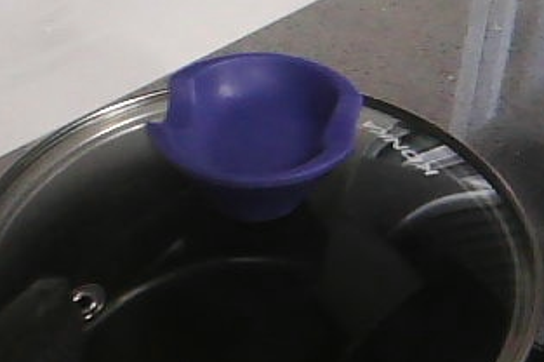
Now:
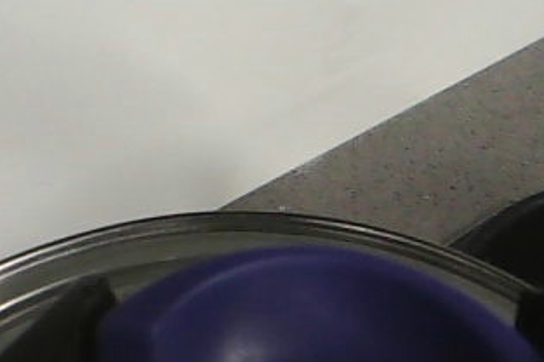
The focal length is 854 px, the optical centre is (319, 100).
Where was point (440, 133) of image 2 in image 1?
hidden
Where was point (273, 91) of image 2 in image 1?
out of view
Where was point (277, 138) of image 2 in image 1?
out of view
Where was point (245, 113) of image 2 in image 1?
out of view
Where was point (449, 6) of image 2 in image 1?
out of view
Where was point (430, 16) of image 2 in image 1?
out of view
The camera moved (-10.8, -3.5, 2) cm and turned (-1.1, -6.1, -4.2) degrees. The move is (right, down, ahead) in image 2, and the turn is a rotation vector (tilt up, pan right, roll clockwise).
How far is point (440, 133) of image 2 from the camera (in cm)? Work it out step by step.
Same point in image 1: hidden, so can't triangulate
Depth ≈ 54.9 cm
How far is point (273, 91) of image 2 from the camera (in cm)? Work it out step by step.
Same point in image 1: out of view, so can't triangulate
Depth ≈ 46.7 cm
